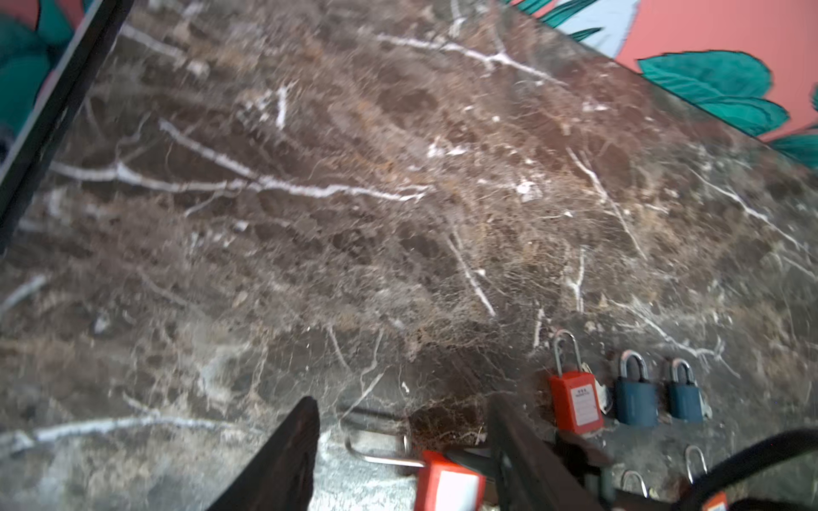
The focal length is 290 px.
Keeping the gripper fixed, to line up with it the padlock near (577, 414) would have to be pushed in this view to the left.
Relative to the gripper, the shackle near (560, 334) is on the right.
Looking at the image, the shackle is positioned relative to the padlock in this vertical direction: up.
